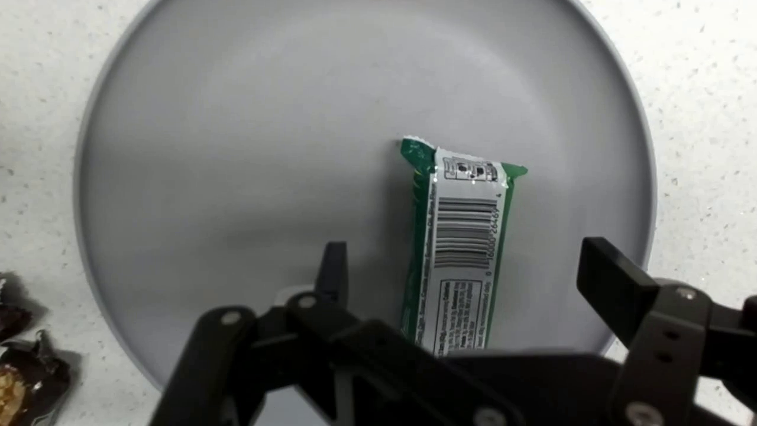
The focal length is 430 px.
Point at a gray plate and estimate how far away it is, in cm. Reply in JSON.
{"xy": [236, 118], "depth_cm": 19.9}
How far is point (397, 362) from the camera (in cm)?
8.4
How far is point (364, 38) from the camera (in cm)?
19.2
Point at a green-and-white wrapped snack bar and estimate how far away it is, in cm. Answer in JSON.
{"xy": [463, 236], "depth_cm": 18.7}
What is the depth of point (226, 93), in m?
0.196
